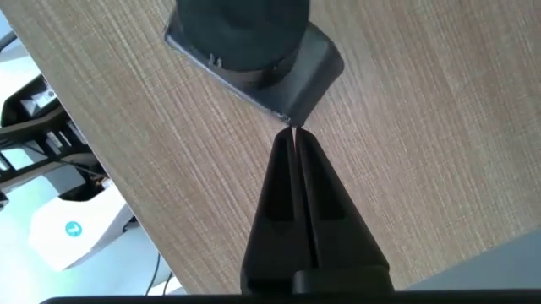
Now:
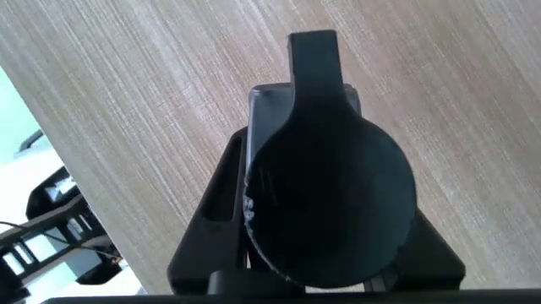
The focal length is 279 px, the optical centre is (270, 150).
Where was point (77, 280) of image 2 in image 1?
[60, 196]
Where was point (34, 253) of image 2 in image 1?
[10, 161]
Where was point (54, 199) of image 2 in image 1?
[31, 113]
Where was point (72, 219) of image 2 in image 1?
[50, 133]
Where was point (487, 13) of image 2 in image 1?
out of view
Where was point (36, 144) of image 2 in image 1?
[9, 49]
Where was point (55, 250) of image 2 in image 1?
[32, 161]
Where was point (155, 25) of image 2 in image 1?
out of view
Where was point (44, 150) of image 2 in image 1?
[17, 58]
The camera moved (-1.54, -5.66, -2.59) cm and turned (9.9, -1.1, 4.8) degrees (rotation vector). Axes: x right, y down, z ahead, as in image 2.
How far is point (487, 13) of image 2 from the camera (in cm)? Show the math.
Match in image 1: out of view, so can't triangulate
Depth by eye ≈ 22.7 cm
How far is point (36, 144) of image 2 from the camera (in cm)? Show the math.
Match in image 1: (9, 49)
Lens distortion: small
Corrected for the turn = (9, 49) rotated by (-9.9, 1.1, -4.8) degrees = (23, 122)
Parallax in y = 122 - 144 = -22 px
Pixels from centre = 122 - 150 = -28 px
Depth = (focal length · move down - pixels from centre · move ahead) / parallax = (279 · (-5.66) - (-28) · (-2.59)) / (-22) = (-1579.14 - 72.52) / (-22) = -1651.66 / (-22) = 75.1 cm
